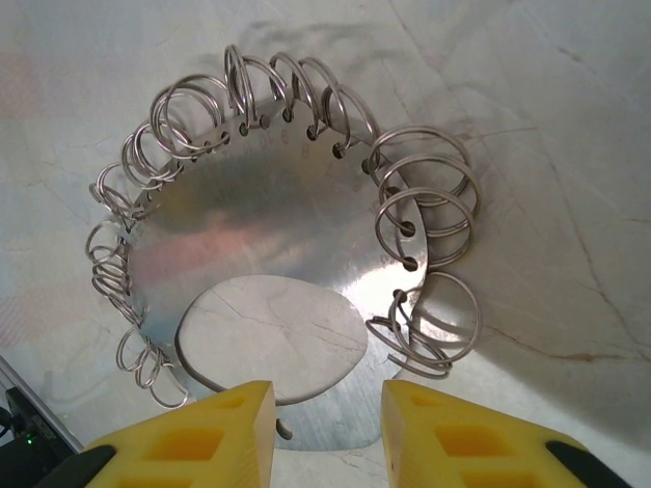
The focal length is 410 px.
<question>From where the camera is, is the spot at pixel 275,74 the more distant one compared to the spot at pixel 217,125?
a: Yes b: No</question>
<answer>b</answer>
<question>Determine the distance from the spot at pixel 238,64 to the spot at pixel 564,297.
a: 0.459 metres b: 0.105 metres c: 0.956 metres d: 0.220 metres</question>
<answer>b</answer>
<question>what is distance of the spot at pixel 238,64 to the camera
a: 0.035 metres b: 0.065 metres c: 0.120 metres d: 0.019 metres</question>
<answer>c</answer>
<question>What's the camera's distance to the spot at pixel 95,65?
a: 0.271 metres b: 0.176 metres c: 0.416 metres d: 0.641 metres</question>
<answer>b</answer>
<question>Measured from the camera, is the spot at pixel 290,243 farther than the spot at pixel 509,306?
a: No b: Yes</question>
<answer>b</answer>
